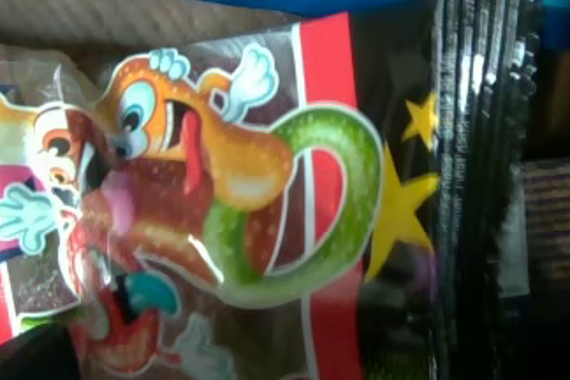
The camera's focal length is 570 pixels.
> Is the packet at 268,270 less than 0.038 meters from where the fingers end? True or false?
True
